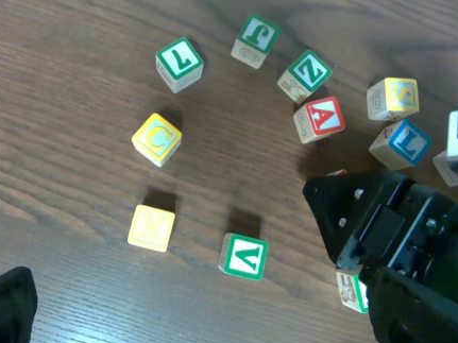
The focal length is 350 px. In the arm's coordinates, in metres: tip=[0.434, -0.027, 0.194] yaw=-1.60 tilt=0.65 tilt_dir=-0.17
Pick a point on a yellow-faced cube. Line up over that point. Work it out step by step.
Yellow-faced cube: at (157, 138)
Going straight down, the gripper lands at: (171, 250)
Gap right in the image ≈ -0.015 m
Gap up in the image ≈ 0.089 m
Image right, in the arm's axes = (cos(yaw), sin(yaw)) = (cos(-1.60), sin(-1.60)) = (-0.029, -1.000)
Image up, in the arm's axes = (-sin(yaw), cos(yaw)) = (1.000, -0.029)
Move = gap right · image right + gap up · image up = -0.015 · (-0.029, -1.000) + 0.089 · (1.000, -0.029) = (0.089, 0.012) m
Target = tip + move = (0.434, -0.027) + (0.089, 0.012) = (0.523, -0.015) m
Length of the move = √(0.089² + 0.012²) = 0.090 m
Lined up before moving (within 0.02 m)? 0.090 ≥ 0.02, so no
